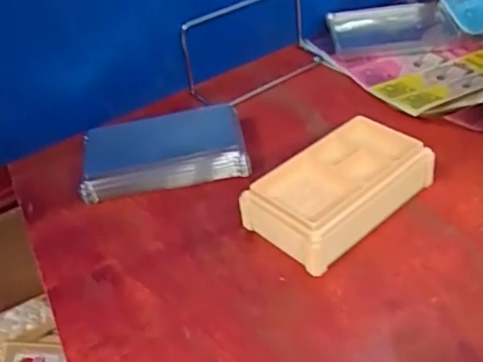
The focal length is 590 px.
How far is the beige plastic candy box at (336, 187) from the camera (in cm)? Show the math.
Opposite edges: (270, 242), (403, 133)
Real size ≈ 13.6 cm
Apparent size = √((403 − 270)² + (242 − 133)²) = 172 px
Depth = focal length × real size ÷ apparent size = 590 × 13.6 ÷ 172 = 46.7 cm
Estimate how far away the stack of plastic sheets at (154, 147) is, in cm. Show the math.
Opposite edges: (83, 168), (244, 139)
Real size ≈ 14.4 cm
Apparent size = √((244 − 83)² + (168 − 139)²) = 164 px
Depth = focal length × real size ÷ apparent size = 590 × 14.4 ÷ 164 = 51.8 cm
